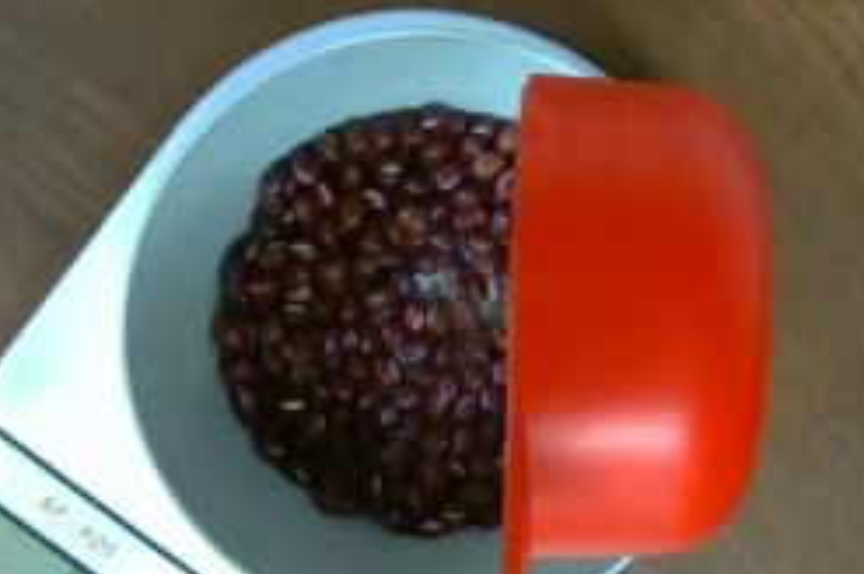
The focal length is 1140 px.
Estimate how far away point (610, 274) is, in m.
0.112
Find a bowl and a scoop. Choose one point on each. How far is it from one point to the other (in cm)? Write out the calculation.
Bowl: at (383, 61), depth: about 22.4 cm
Scoop: at (638, 218), depth: about 11.3 cm
Gap in the image plane: about 6.5 cm
Depth gap = 22.4 - 11.3 = 11.1 cm
Straight-line distance = sqrt(gap in the image plane^2 + depth gap^2) = sqrt(6.5^2 + 11.1^2) = 12.9 cm
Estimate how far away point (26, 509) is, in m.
0.289
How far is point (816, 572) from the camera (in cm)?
32.8
